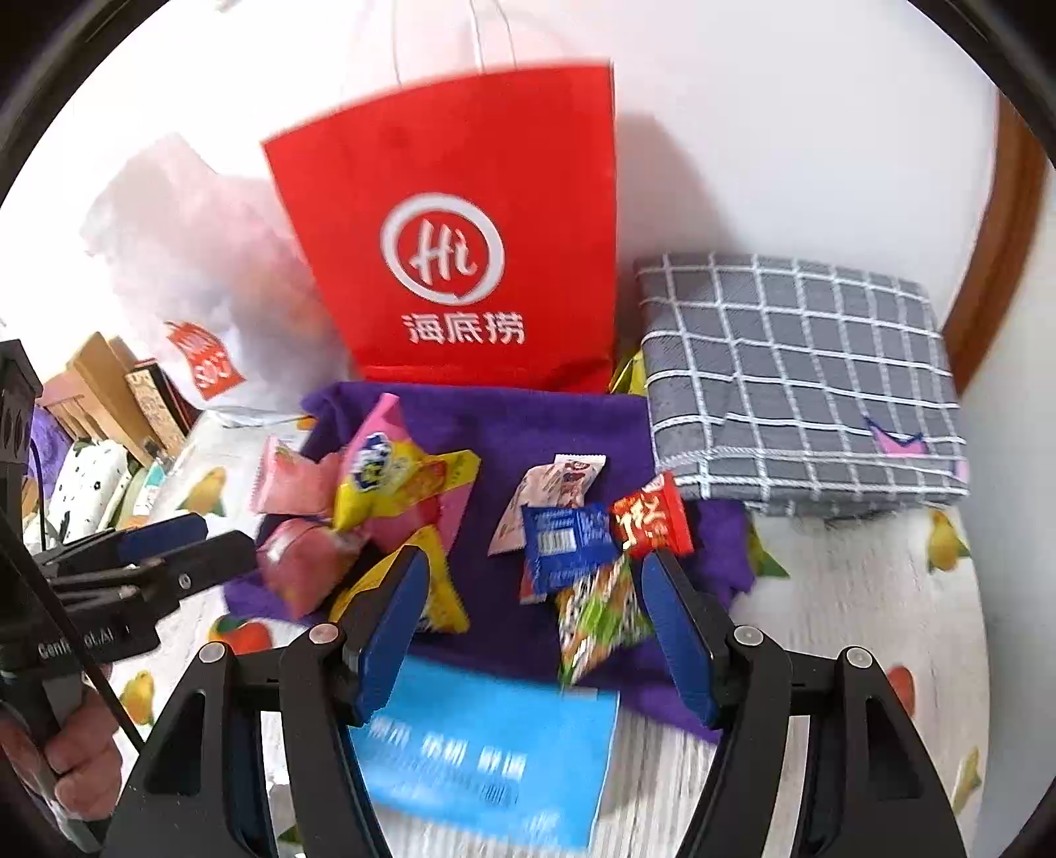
Tell me the width of the blue snack packet at x=566, y=540 in the real world.
It measures about 0.051 metres.
Tell me which of the purple cloth at x=515, y=430 and the red paper bag at x=453, y=212 sits nearer to the lens.
The red paper bag is closer.
Identify the one closer to the camera: the blue snack packet at x=566, y=540 or the blue tissue pack at x=486, y=755.
Closer: the blue tissue pack
